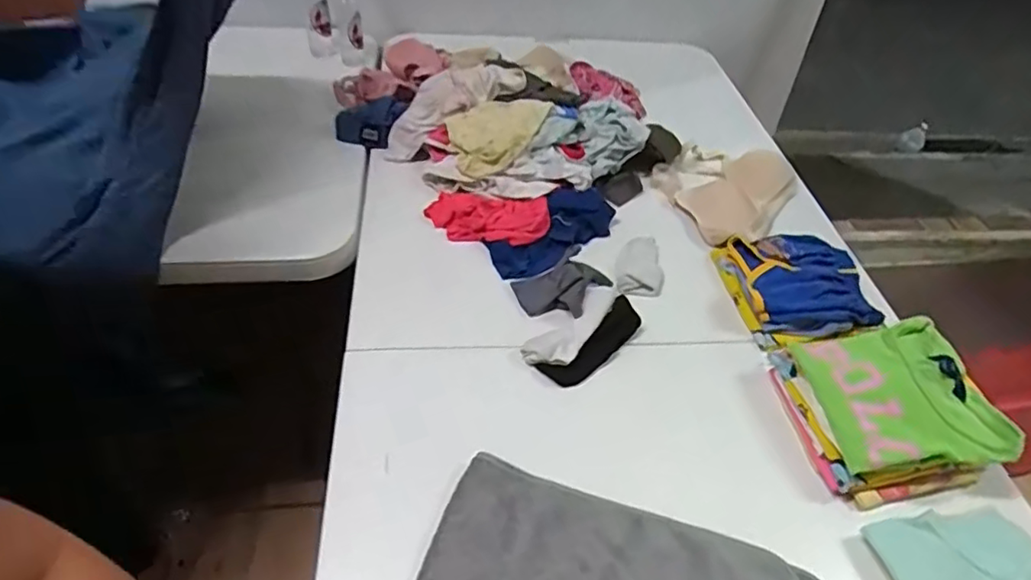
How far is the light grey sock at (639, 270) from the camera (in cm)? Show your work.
Opposite edges: (639, 236), (639, 296)
True size ≈ 8.4 cm
Size in pixels = 296 − 236 = 60 px
Focal length ≈ 600 px
Distance = focal length × true size ÷ size in pixels = 600 × 8.4 ÷ 60 = 84.0 cm
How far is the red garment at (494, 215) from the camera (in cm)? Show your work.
Opposite edges: (423, 214), (550, 221)
True size ≈ 18.7 cm
Size in pixels = √((550 − 423)² + (221 − 214)²) = 127 px
Distance = focal length × true size ÷ size in pixels = 600 × 18.7 ÷ 127 = 88.3 cm
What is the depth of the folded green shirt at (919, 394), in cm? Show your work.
Opposite edges: (786, 349), (1021, 455)
True size ≈ 28.4 cm
Size in pixels = √((1021 − 786)² + (455 − 349)²) = 258 px
Distance = focal length × true size ÷ size in pixels = 600 × 28.4 ÷ 258 = 66.0 cm
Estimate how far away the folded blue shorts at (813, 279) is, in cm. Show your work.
Opposite edges: (723, 246), (884, 319)
True size ≈ 24.6 cm
Size in pixels = √((884 − 723)² + (319 − 246)²) = 177 px
Distance = focal length × true size ÷ size in pixels = 600 × 24.6 ÷ 177 = 83.4 cm
